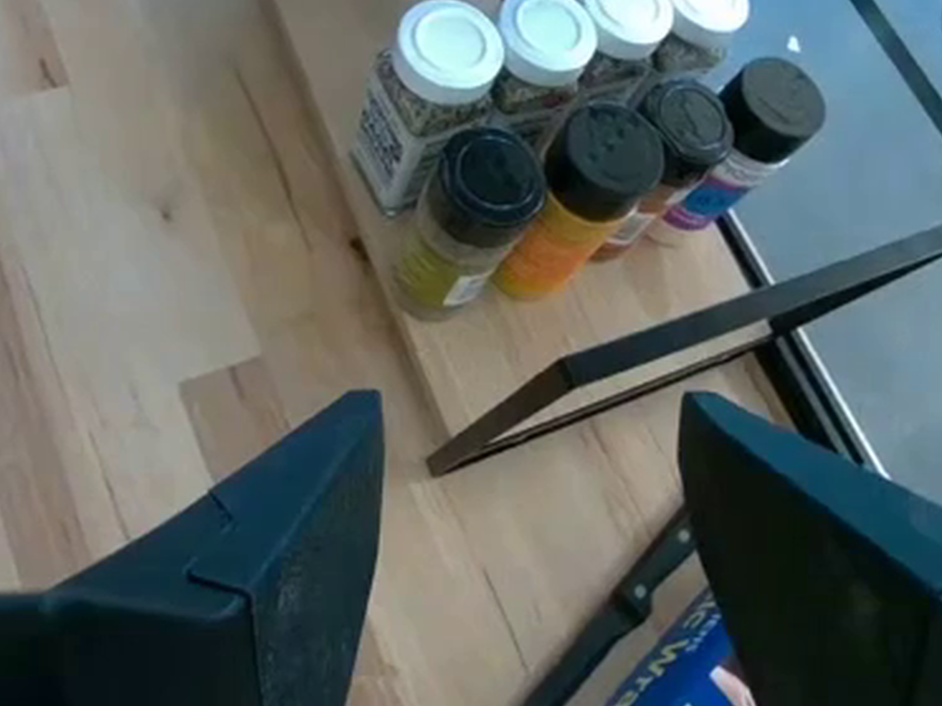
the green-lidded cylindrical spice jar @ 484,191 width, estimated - 1.6 inches
